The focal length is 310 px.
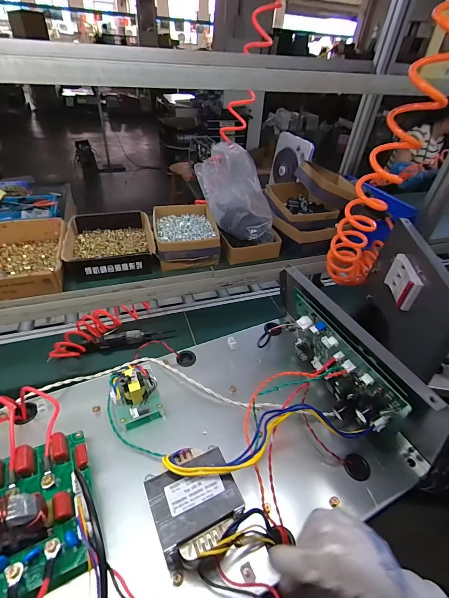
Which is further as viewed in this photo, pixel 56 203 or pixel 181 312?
pixel 56 203

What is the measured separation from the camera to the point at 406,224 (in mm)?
553

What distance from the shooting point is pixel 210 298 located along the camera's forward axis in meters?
1.296

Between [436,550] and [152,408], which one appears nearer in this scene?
[152,408]

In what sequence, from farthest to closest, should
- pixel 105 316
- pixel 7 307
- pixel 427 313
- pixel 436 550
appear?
pixel 105 316
pixel 436 550
pixel 7 307
pixel 427 313

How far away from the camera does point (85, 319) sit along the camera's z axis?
3.419 feet

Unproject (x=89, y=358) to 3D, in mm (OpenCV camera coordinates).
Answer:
(-437, 193, 995)

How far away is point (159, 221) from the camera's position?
74.6 centimetres

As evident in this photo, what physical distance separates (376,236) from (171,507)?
2.302ft

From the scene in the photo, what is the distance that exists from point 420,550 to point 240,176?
3.138 feet

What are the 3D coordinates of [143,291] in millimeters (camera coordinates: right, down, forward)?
(-177, -16, 673)

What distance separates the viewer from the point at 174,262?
67.1cm

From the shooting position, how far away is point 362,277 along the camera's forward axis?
0.702 metres

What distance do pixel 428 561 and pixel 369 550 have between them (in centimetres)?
65.4

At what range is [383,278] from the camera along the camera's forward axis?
1.884ft

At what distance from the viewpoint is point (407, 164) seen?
74.47 inches

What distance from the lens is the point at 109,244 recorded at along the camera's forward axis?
721 mm

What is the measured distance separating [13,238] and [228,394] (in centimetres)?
63.2

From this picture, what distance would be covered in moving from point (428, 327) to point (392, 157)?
6.776ft

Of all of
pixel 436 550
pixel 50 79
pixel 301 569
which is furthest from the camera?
pixel 436 550

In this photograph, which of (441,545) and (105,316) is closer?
(441,545)

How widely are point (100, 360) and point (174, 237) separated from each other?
544 mm

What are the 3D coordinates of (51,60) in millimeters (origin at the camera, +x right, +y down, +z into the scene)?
(-201, -277, 358)
